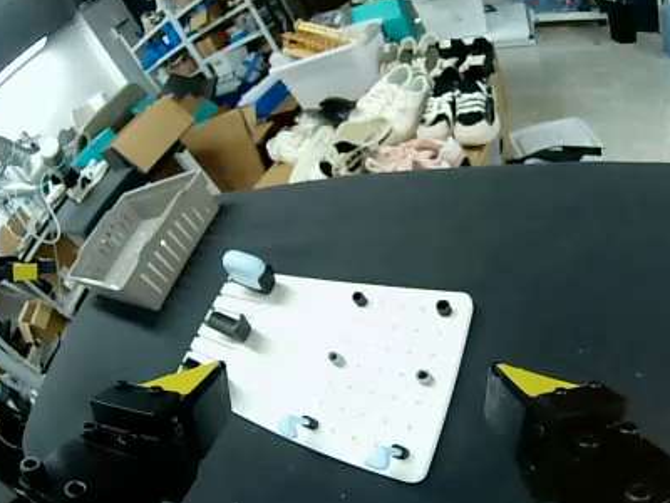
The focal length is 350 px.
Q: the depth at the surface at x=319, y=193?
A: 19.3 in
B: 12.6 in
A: A: 19.3 in
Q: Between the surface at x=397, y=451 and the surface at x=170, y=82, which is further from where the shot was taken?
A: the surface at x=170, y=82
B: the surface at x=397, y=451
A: A: the surface at x=170, y=82
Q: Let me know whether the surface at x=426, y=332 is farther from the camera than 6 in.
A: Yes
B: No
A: A: Yes
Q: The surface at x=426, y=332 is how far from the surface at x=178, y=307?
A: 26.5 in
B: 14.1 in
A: B: 14.1 in
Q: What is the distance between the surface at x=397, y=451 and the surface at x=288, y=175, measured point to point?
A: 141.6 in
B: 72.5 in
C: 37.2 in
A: C: 37.2 in
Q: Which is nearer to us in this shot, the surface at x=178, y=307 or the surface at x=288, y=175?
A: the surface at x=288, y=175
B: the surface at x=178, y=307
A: B: the surface at x=178, y=307
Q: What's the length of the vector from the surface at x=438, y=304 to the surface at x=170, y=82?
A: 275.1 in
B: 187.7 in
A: B: 187.7 in
